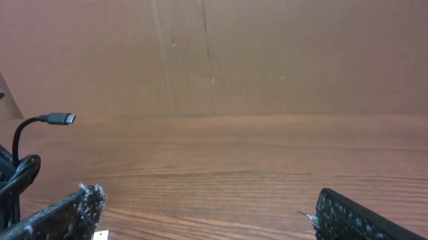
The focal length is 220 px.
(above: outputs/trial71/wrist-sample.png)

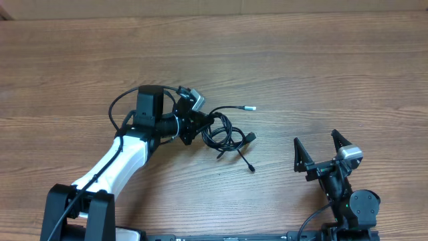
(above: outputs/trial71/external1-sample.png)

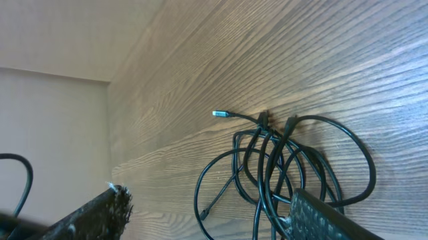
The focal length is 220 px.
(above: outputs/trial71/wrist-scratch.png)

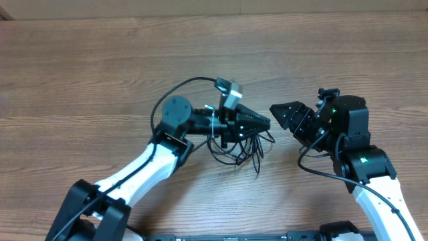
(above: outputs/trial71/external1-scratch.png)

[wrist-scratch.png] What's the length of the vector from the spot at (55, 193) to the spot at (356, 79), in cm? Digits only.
95.2
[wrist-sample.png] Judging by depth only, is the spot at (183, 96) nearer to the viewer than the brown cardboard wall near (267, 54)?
no
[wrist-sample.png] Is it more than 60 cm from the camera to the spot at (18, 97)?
yes
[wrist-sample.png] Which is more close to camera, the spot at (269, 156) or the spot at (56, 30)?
spot at (269, 156)
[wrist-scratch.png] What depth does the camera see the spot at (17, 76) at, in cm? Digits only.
80.3
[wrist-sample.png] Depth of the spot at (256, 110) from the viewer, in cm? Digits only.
62.9
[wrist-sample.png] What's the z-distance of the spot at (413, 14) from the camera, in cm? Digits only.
45.7
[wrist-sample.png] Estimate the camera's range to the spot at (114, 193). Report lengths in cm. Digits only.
39.6
